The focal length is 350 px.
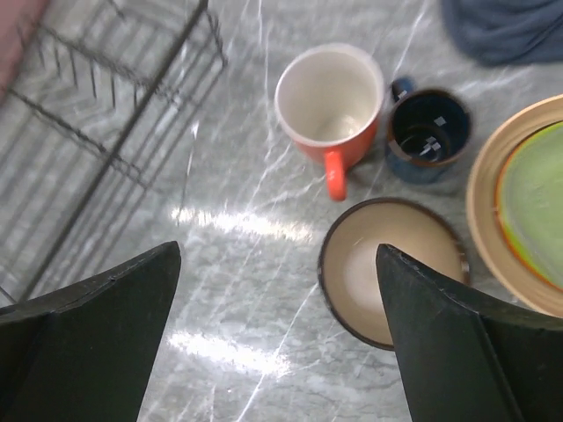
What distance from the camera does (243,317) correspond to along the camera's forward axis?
1.146ft

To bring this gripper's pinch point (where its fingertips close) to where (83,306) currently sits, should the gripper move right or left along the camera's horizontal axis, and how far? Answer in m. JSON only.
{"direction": "left", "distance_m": 0.044}

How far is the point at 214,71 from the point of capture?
41.1 centimetres

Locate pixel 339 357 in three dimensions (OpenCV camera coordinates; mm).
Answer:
(49, 138, 322)

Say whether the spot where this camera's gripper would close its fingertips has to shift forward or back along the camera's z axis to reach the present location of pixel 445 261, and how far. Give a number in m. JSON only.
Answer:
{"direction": "forward", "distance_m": 0.119}

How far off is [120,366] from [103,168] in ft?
0.76

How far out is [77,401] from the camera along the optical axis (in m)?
0.08

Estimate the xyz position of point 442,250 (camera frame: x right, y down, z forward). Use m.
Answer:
(0.121, 0.032, 0.269)

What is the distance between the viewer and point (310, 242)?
0.35 meters

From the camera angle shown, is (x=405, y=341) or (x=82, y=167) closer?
(x=405, y=341)

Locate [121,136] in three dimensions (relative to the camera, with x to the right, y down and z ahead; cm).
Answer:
(-14.0, -6.1, 28.9)

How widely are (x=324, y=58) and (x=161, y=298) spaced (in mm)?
222

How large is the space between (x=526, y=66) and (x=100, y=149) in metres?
0.48

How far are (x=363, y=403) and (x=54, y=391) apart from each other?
0.30m

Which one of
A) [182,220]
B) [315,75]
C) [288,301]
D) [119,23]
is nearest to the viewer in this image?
[315,75]

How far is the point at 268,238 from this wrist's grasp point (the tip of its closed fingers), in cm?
21.0

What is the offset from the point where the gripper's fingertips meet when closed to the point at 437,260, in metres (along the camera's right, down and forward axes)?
(0.124, 0.022, 0.124)

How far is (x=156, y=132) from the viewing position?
0.41 meters

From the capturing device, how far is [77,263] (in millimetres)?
407

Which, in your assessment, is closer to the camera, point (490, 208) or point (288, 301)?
point (490, 208)

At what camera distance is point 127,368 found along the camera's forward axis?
104 millimetres

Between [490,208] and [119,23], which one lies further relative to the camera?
[119,23]

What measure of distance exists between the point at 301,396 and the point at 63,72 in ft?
1.65

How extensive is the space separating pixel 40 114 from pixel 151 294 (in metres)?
0.47

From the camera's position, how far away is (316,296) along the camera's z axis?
33.7 cm

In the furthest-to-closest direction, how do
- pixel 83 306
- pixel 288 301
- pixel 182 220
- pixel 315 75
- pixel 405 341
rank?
pixel 182 220 > pixel 288 301 > pixel 315 75 > pixel 405 341 > pixel 83 306

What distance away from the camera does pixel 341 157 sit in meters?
0.27
